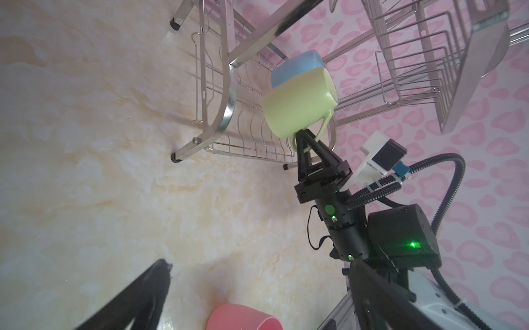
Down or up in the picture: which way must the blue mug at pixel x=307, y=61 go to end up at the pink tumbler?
down
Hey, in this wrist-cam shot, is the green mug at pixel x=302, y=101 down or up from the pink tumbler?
up
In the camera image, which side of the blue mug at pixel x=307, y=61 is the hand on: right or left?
left
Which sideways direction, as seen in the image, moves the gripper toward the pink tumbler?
left
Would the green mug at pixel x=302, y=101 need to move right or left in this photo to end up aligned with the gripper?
left
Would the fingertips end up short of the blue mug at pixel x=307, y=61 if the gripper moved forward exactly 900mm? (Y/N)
N
